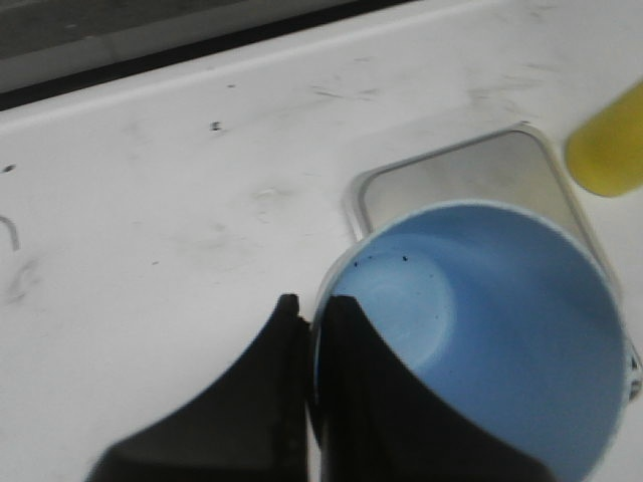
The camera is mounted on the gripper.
How far does the camera sit from the blue cup located at (482,331) (metres)?
0.171 m.

Please compute the straight-line distance between the point at (341,263) and the blue cup located at (482,331). Answer in metres.
0.055 m.

Compared with the point at (54,266), is the point at (293,405) farther from the camera? True or false?
False.

How much is the distance from the point at (322,222) to the point at (54,266) (metres)?
0.184 m.

Where along the depth axis is the point at (202,418), counting from the camera (metres)?
0.068 m.

The point at (483,91) to the point at (467,395), how far (metres)?
0.294 m.

Which has the larger distance to the camera, the point at (467,395) or the point at (322,222)?
The point at (322,222).

